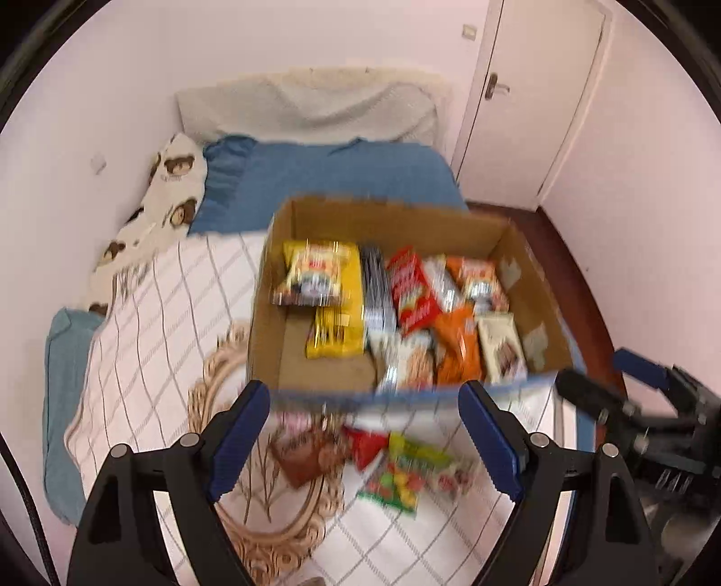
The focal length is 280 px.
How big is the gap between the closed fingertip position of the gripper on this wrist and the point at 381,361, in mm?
182

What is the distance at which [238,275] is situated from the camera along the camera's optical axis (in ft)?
1.230

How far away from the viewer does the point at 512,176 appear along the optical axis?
5.432ft

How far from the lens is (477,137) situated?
4.562ft

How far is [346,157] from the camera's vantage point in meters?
1.298

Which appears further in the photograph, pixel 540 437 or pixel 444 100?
pixel 444 100

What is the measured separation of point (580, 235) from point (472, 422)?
2195 mm

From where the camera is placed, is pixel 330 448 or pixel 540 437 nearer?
pixel 540 437

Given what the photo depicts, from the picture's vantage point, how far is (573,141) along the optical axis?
4.218 feet

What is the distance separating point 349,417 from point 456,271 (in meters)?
0.253

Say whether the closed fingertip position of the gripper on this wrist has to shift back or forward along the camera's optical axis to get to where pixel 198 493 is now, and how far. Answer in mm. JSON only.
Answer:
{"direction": "back", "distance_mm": 81}

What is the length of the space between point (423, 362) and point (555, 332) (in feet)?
0.557

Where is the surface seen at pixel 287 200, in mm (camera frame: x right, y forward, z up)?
(-92, 322, 133)

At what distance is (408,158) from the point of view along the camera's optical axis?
132.4 centimetres

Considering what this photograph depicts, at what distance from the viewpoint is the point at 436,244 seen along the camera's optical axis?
39.9 cm

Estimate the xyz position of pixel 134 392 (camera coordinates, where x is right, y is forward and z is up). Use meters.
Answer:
(-0.327, 0.289, -0.123)

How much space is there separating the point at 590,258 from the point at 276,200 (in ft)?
6.713

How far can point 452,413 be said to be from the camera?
31.1 centimetres

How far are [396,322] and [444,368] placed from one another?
0.081m

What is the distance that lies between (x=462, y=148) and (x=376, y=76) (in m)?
0.714

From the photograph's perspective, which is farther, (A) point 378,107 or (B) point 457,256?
(A) point 378,107

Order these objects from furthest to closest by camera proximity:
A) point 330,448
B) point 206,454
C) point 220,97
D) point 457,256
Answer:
1. point 220,97
2. point 457,256
3. point 330,448
4. point 206,454

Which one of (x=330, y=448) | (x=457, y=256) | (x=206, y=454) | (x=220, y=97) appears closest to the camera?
(x=206, y=454)

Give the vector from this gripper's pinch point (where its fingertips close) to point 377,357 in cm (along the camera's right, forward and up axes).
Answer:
(1.9, 18.5, -2.2)

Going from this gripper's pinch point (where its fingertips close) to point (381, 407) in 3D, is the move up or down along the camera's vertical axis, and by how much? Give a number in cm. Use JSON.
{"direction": "down", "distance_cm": 6.0}

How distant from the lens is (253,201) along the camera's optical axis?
1064mm

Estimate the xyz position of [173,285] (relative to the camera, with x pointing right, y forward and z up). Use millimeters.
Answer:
(-298, 368, 36)
